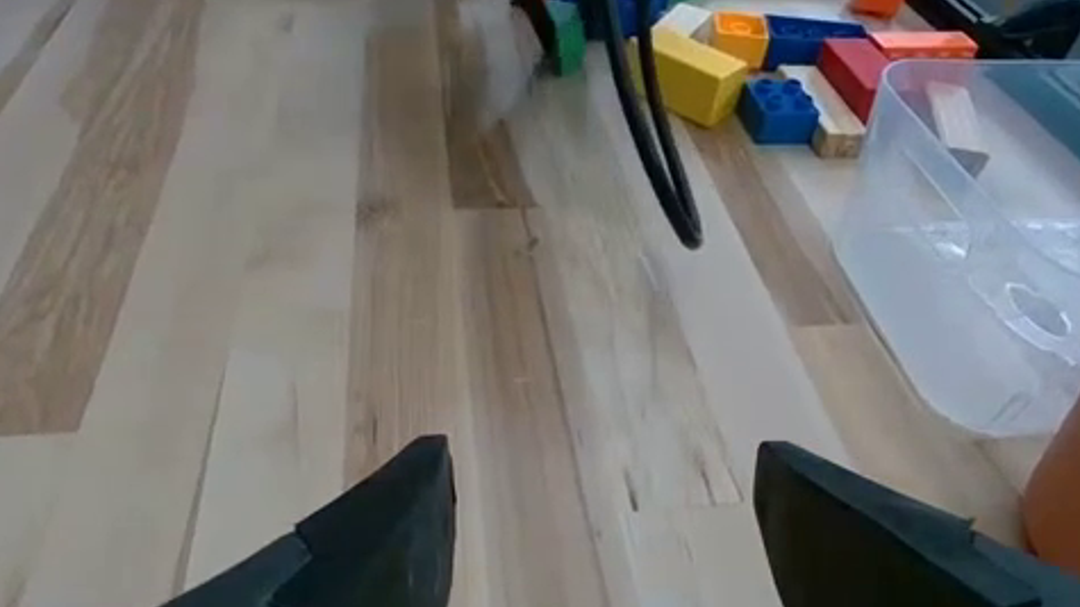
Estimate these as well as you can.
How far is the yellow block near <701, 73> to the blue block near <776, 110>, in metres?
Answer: about 0.04 meters
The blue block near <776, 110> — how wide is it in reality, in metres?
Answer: about 0.04 meters
